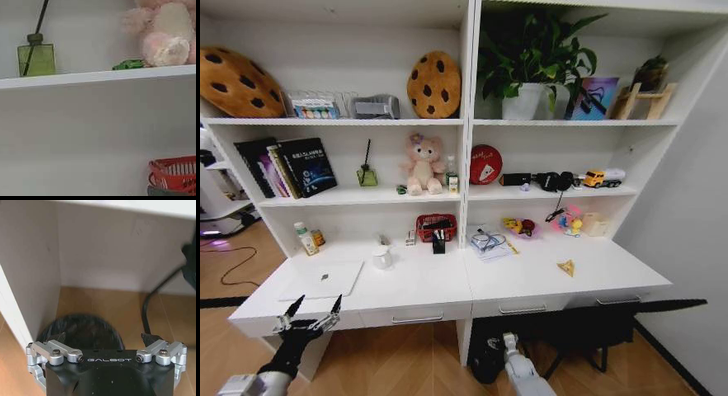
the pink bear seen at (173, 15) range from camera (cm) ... 80.4
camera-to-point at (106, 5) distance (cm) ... 89.7
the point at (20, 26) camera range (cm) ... 86.8
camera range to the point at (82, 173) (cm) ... 89.3
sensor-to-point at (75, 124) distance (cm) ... 88.9
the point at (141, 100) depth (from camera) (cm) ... 91.1
